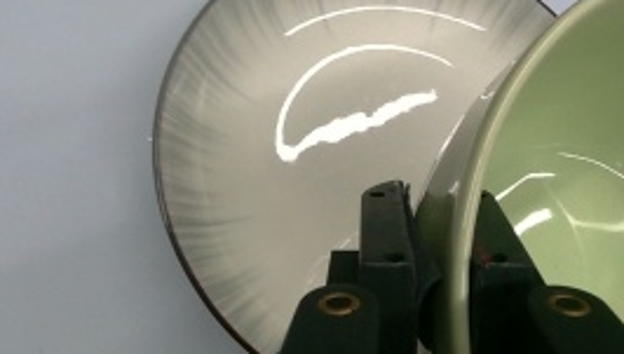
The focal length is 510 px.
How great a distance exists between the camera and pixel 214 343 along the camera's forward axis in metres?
0.175

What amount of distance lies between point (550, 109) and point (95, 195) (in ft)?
0.506

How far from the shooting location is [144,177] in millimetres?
190

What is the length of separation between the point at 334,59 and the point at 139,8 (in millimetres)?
79

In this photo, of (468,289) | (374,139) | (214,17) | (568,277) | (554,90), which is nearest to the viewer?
(468,289)

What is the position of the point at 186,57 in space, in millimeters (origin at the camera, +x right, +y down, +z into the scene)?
(-40, -39, 176)

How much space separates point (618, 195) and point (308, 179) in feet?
0.364

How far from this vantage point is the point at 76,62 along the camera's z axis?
20.0 centimetres

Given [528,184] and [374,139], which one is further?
[374,139]

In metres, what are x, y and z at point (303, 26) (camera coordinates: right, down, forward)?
(-0.003, -0.060, 0.207)

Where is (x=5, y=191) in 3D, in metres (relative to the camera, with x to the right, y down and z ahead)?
(-0.100, 0.005, 0.181)

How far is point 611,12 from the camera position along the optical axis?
0.107m

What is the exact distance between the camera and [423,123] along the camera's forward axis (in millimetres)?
209

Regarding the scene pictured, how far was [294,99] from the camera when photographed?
20.2 centimetres

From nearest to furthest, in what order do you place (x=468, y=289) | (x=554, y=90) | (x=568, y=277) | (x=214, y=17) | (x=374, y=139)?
1. (x=468, y=289)
2. (x=554, y=90)
3. (x=568, y=277)
4. (x=214, y=17)
5. (x=374, y=139)

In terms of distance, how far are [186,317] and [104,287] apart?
0.093 ft

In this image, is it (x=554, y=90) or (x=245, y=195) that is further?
(x=245, y=195)

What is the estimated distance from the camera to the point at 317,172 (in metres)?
0.195

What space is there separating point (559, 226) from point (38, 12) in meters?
0.204

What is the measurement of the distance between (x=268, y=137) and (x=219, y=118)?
1.9 cm

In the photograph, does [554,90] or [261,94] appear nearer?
[554,90]

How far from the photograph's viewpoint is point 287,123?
0.199 m

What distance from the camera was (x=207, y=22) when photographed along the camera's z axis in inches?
7.13
